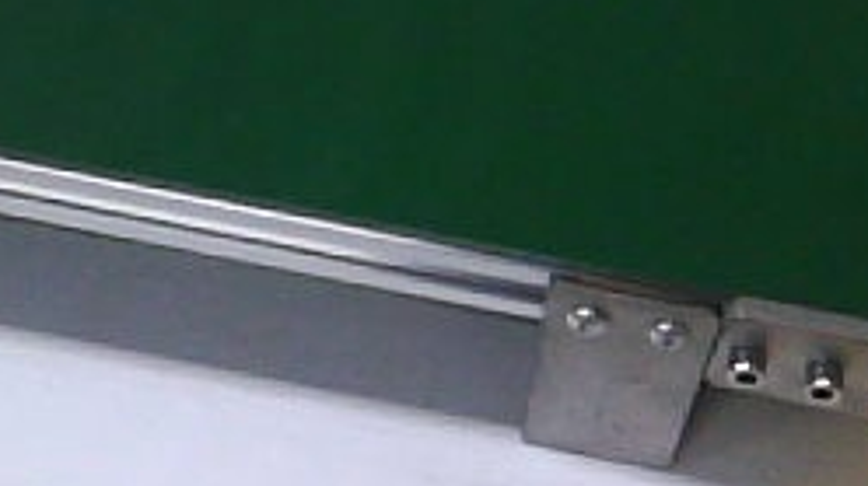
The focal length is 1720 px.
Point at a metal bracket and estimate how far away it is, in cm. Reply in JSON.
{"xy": [621, 354], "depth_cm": 34.0}
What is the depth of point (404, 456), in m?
0.382
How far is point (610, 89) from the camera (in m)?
0.346
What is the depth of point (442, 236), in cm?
32.9
